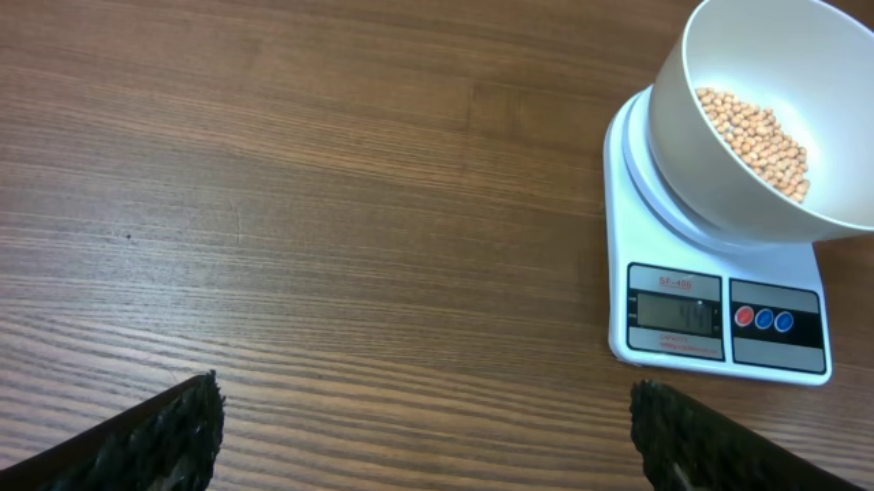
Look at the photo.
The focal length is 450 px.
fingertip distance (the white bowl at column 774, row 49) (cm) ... 35.5
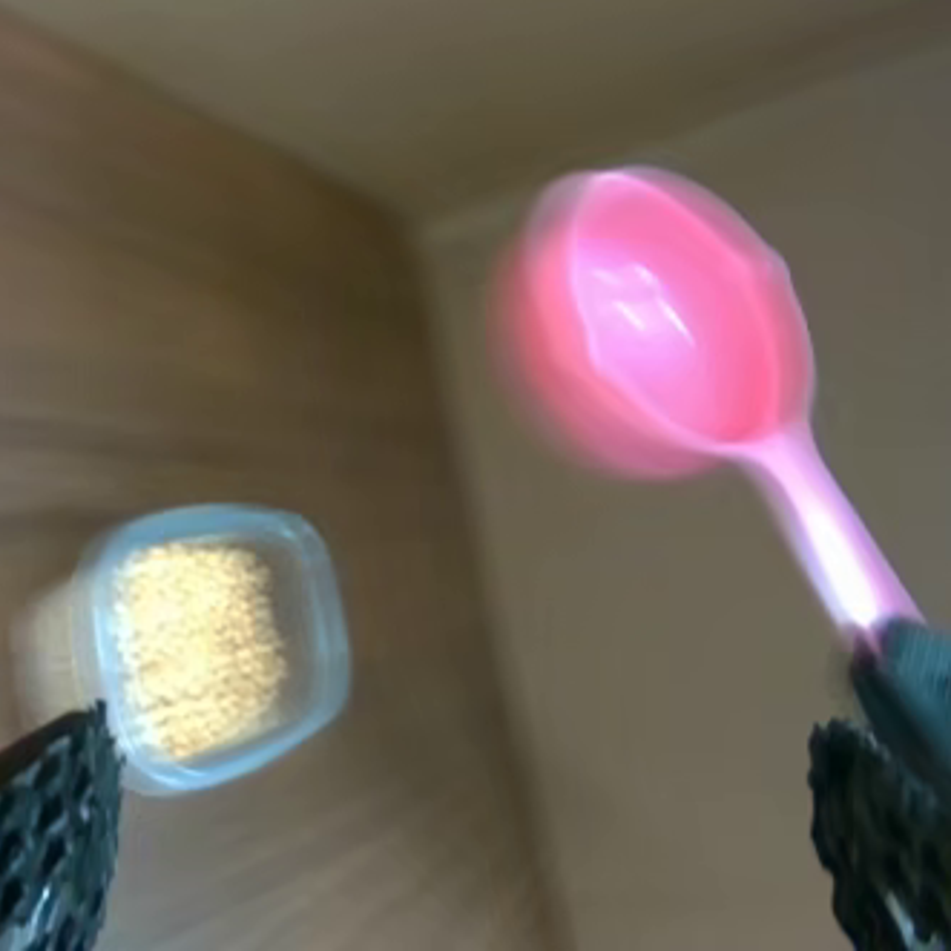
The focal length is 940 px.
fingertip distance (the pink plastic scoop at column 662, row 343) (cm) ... 15.2
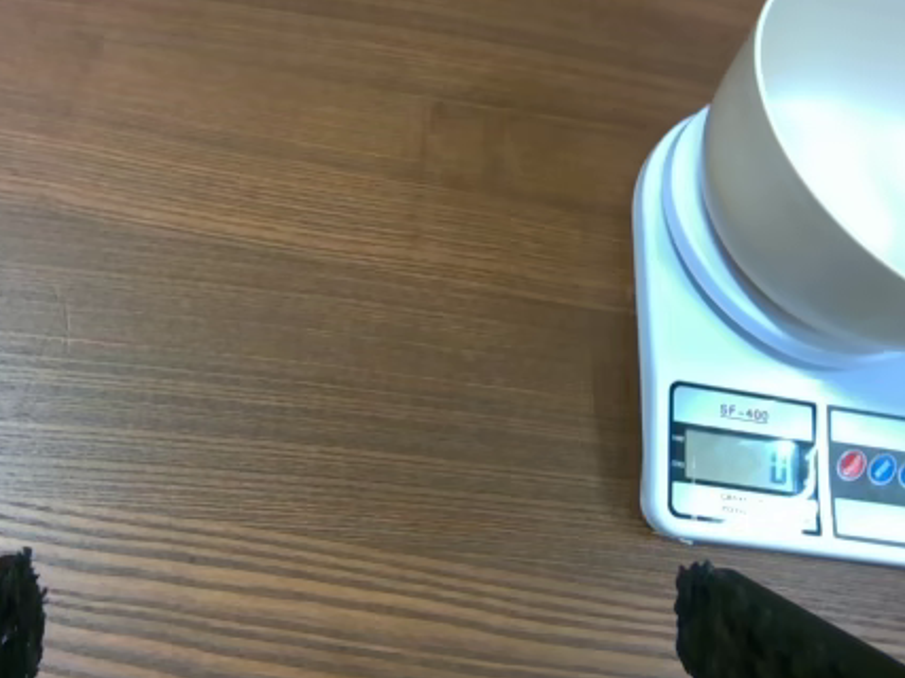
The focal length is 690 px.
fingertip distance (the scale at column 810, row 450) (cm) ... 26.2
